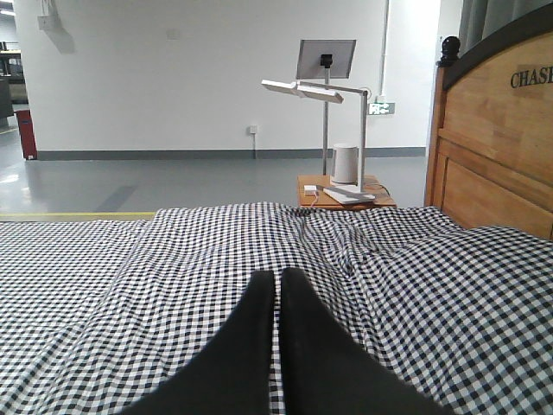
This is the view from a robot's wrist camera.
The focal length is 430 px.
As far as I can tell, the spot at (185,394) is six centimetres from the camera.
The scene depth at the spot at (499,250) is eighty-four centimetres.
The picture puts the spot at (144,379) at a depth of sixty-five centimetres.
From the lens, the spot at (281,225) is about one hundred nineteen centimetres away.
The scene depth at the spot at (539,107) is ninety-four centimetres.
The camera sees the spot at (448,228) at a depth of one hundred twenty-nine centimetres.
